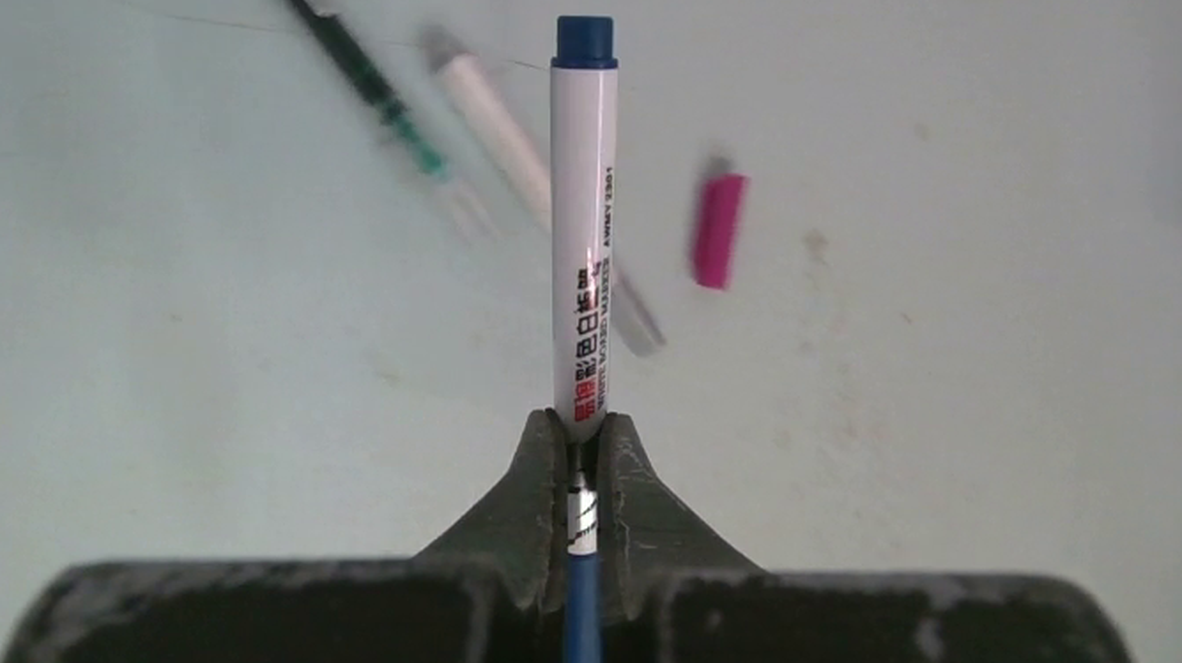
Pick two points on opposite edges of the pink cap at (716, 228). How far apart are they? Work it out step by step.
True size ≈ 4.0 cm
Opposite edges: (706, 287), (726, 176)
Size in pixels = √((726 - 706)² + (287 - 176)²) = 113 px
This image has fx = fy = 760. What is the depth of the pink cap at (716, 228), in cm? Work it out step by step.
Depth = focal length × true size / size in pixels = 760 × 4.0 / 113 = 26.9 cm
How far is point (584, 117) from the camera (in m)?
0.12
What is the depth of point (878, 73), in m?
0.30
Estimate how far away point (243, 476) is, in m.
0.23
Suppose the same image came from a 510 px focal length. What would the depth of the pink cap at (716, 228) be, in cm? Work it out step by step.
Depth = focal length × true size / size in pixels = 510 × 4.0 / 113 = 18.1 cm
